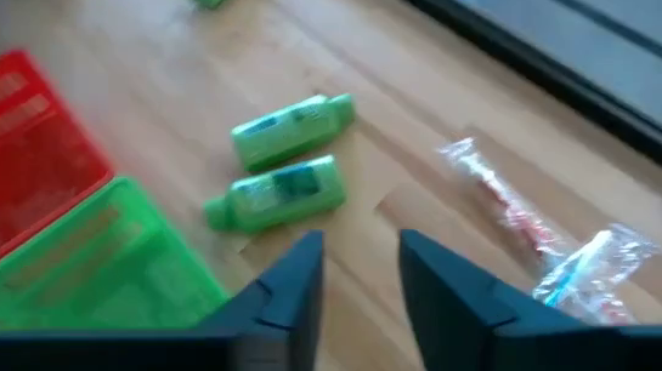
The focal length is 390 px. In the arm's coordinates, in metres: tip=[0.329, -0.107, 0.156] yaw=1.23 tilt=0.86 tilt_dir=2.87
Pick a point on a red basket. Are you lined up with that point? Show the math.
Red basket: at (21, 165)
Going straight down, the gripper lands at: (366, 326)
Offset right in the picture ≈ -0.273 m
Offset up in the picture ≈ 0.120 m
Picture right, in the arm's axes = (cos(yaw), sin(yaw)) = (cos(1.23), sin(1.23)) = (0.334, 0.942)
Picture up, in the arm's axes = (-sin(yaw), cos(yaw)) = (-0.942, 0.334)
Move = offset right × picture right + offset up × picture up = -0.273 × (0.334, 0.942) + 0.120 × (-0.942, 0.334) = (-0.204, -0.217) m
New position = tip + move = (0.329, -0.107) + (-0.204, -0.217) = (0.125, -0.324) m
Length of the move = √((-0.204)² + (-0.217)²) = 0.298 m
Lined up (within 0.02 m)? 0.298 ≥ 0.02, so no
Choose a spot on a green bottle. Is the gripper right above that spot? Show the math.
Green bottle: at (275, 198)
Going straight down, the gripper lands at: (366, 326)
Offset right in the picture ≈ -0.060 m
Offset up in the picture ≈ 0.080 m
Picture right, in the arm's axes = (cos(yaw), sin(yaw)) = (cos(1.23), sin(1.23)) = (0.334, 0.942)
Picture up, in the arm's axes = (-sin(yaw), cos(yaw)) = (-0.942, 0.334)
Move = offset right × picture right + offset up × picture up = -0.060 × (0.334, 0.942) + 0.080 × (-0.942, 0.334) = (-0.095, -0.030) m
New position = tip + move = (0.329, -0.107) + (-0.095, -0.030) = (0.234, -0.137) m
Length of the move = √((-0.095)² + (-0.030)²) = 0.100 m
Lined up (within 0.02 m)? 0.100 ≥ 0.02, so no
